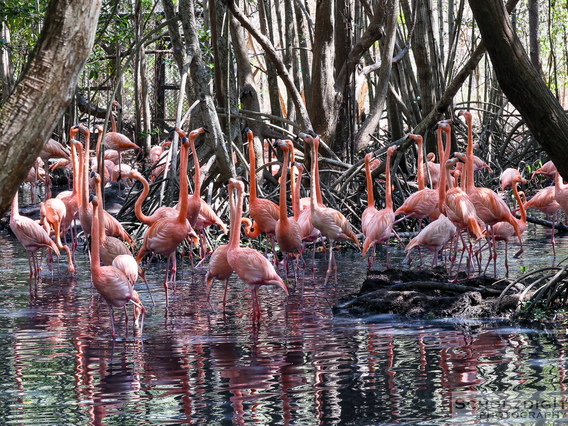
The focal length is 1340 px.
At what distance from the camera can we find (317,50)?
19989 millimetres

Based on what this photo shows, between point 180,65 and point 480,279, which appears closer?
point 480,279

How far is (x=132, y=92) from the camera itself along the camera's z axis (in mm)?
49643

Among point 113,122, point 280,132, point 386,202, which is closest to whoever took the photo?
point 386,202

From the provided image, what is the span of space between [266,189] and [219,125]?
5861 mm

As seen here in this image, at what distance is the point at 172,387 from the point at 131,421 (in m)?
1.04

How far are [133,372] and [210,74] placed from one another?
14.2 meters

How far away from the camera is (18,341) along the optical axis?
31.5 feet

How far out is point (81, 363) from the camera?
8552mm

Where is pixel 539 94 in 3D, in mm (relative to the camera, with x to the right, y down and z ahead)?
(1239, -576, 6514)

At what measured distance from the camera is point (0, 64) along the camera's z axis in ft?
109

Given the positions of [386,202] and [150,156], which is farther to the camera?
[150,156]

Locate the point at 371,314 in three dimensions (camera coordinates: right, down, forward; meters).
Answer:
(0.72, 0.83, 10.93)

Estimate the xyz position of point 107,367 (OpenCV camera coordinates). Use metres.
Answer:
(-1.10, 0.97, 8.38)

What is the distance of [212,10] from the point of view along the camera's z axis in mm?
15142

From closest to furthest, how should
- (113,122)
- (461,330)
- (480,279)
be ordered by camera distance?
(461,330)
(480,279)
(113,122)

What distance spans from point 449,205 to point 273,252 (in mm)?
2560

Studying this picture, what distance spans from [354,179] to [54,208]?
5408mm

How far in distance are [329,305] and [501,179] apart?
11.1 m

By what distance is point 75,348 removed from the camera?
924cm

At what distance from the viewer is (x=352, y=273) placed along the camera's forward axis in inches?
593

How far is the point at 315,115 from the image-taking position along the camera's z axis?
800 inches

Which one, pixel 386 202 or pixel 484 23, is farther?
pixel 386 202
